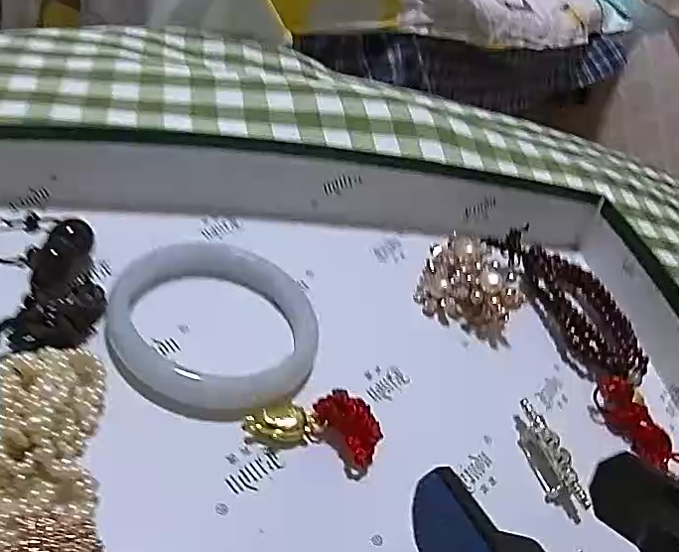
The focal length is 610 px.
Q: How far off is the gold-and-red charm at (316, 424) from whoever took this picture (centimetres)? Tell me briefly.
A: Looks like 18.0 cm.
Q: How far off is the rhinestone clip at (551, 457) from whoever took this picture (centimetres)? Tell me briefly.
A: Looks like 20.1 cm.
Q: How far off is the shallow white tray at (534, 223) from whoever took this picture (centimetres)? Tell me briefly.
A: Looks like 30.1 cm.
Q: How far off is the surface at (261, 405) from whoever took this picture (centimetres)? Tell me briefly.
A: Looks like 17.8 cm.
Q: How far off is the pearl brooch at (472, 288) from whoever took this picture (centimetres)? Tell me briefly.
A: Looks like 24.0 cm.
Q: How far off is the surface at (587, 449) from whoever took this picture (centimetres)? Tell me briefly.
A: Looks like 21.2 cm.
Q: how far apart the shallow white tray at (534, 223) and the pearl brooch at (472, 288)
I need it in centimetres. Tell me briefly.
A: Around 8.4 cm.
